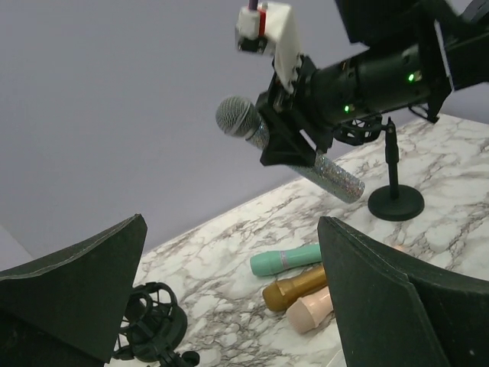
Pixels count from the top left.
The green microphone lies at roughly 57.0 centimeters from the camera.
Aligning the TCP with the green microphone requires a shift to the right.
